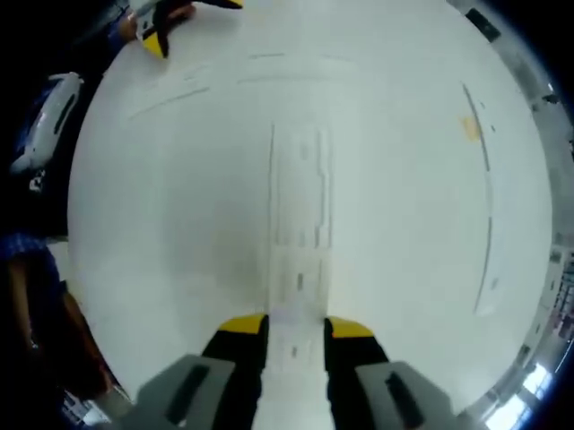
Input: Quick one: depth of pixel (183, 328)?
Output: roughly 12.6 centimetres
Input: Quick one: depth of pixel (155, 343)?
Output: roughly 12.8 centimetres
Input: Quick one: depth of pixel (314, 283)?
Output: roughly 12.2 centimetres
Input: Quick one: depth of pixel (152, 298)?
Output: roughly 12.5 centimetres
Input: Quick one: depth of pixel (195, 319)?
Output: roughly 12.5 centimetres
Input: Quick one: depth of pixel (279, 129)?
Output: roughly 11.7 centimetres
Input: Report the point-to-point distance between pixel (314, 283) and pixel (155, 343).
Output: roughly 17.8 centimetres
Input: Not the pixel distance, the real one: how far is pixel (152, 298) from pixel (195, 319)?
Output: roughly 4.7 centimetres
